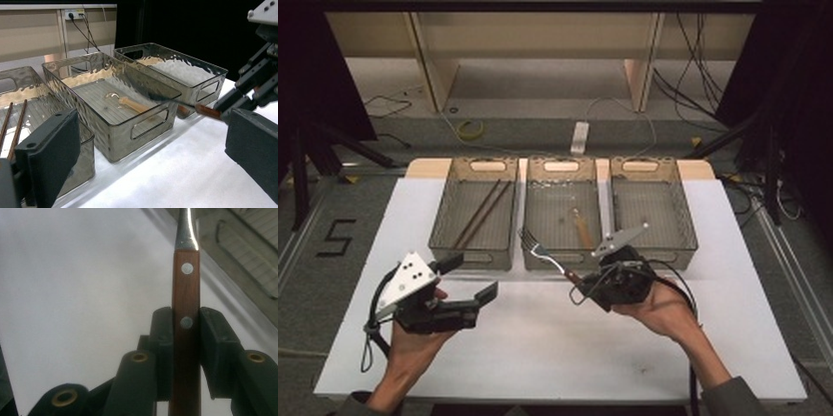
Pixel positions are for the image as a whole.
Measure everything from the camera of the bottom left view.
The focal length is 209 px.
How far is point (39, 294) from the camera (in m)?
0.24
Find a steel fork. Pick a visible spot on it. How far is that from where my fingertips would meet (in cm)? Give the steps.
Where the fingertips would meet: pixel (183, 321), depth ~ 11.2 cm
Steel fork: pixel (185, 305), depth ~ 8.6 cm
Forward = object depth - fingertip depth = 8.6 - 11.2 = -2.6 cm
Right of the fingertips ~ -0.1 cm
Down from the fingertips ~ -0.8 cm
Distance = sqrt(forward**2 + right**2 + down**2) = sqrt((-2.6)**2 + (-0.1)**2 + (-0.8)**2) = 2.7 cm
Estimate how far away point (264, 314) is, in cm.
20.5
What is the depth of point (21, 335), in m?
0.22
